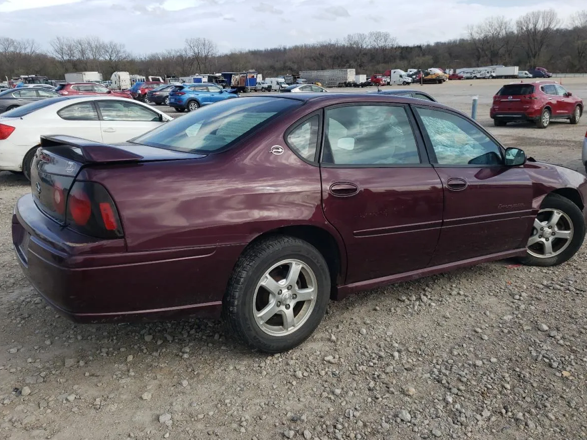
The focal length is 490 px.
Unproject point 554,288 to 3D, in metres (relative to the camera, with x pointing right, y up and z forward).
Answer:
(2.16, -0.57, 4.08)

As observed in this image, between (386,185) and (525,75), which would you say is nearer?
(386,185)

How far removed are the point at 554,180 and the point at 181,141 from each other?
320 centimetres

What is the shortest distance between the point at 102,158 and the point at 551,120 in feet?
59.7

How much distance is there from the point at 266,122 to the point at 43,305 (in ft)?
7.23

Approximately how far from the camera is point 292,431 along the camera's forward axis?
2447 millimetres

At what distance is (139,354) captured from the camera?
3099mm

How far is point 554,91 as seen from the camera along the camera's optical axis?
17.4 metres

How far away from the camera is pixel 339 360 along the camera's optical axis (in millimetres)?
3051

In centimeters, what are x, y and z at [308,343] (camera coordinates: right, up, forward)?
(10, -81, 325)

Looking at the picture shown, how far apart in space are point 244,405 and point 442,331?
1.52m

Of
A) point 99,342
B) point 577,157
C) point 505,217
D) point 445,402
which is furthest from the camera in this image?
point 577,157

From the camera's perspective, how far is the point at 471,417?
2543mm

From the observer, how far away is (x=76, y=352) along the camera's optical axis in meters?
3.10

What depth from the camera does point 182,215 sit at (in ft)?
8.43

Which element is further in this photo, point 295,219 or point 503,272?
point 503,272

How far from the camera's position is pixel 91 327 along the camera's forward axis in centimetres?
339

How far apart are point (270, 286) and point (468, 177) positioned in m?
1.78

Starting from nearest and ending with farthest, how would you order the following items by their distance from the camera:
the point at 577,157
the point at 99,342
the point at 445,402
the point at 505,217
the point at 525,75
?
the point at 445,402 < the point at 99,342 < the point at 505,217 < the point at 577,157 < the point at 525,75

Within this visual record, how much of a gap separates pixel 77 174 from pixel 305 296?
1.47 meters

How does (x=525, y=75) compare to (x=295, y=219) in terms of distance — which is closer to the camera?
(x=295, y=219)

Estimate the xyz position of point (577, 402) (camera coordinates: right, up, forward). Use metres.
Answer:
(1.52, -0.98, 2.65)

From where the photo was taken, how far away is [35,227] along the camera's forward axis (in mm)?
2786
